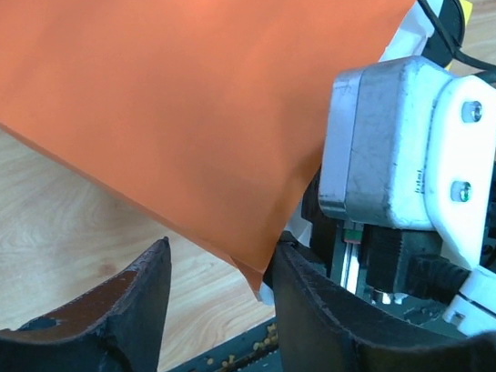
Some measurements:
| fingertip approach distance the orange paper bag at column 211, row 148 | 3.6 centimetres |
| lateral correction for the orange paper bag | Left by 0.4 centimetres |
